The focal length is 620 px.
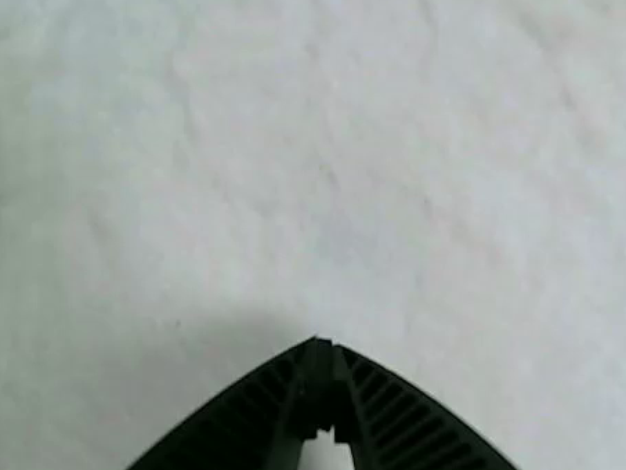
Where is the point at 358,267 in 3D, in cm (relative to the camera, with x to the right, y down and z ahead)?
(1.1, 0.7, 14.4)

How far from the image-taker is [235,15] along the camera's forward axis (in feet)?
0.528

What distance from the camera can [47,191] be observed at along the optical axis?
0.161m

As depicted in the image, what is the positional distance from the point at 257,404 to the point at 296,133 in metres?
0.069

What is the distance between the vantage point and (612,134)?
13.8 centimetres

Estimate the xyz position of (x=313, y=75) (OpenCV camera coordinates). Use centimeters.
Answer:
(0.0, -3.9, 15.4)

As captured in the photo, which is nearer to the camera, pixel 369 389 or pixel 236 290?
pixel 369 389

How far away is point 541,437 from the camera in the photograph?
0.129 meters

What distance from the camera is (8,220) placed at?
16.2 cm

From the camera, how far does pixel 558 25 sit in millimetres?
145

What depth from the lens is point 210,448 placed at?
0.097 metres

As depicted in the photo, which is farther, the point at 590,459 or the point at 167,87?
the point at 167,87

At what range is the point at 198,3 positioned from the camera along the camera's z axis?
163 millimetres

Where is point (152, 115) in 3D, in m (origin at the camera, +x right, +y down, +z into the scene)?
(-0.039, -0.029, 0.160)

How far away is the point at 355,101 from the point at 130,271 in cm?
6.8

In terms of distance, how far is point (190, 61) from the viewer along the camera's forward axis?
0.161 m

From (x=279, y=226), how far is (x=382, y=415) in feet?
0.193

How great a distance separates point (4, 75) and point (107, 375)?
8.2cm

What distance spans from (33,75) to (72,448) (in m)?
0.093
